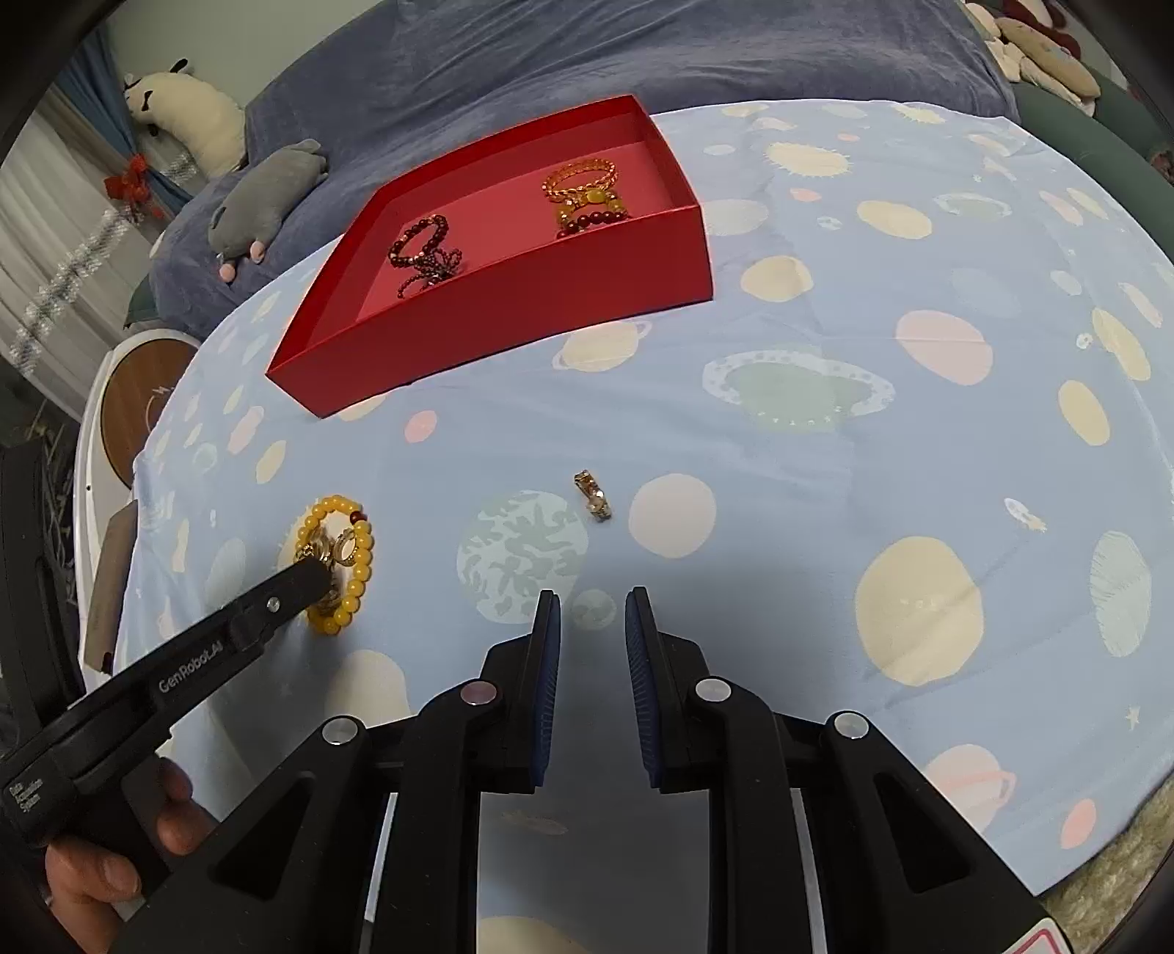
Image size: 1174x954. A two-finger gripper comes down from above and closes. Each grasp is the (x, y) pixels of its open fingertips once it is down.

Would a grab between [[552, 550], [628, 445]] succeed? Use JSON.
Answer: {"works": true}

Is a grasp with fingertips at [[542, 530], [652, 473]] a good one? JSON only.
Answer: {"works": true}

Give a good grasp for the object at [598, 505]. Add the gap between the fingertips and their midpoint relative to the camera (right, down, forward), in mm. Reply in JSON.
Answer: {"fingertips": [[560, 520], [628, 476]], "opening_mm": 28, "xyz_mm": [2, 1, 157]}

